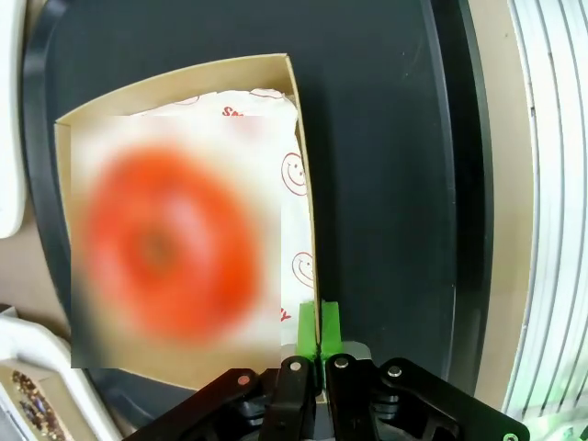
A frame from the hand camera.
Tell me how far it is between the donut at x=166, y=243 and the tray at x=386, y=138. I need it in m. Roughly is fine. 0.11 meters.
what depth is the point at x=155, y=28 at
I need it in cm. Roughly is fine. 15 centimeters.
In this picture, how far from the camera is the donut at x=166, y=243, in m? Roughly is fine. 0.14 meters.
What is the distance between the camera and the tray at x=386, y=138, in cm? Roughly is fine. 14 centimeters.
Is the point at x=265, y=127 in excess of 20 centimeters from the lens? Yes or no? No.
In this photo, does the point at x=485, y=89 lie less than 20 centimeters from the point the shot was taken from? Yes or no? Yes.
